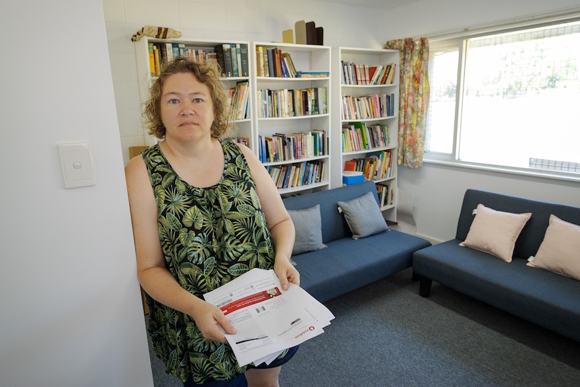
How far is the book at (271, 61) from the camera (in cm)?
316.8
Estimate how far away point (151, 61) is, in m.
2.611
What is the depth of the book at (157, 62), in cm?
263.9
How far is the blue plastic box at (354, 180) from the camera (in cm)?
383.4
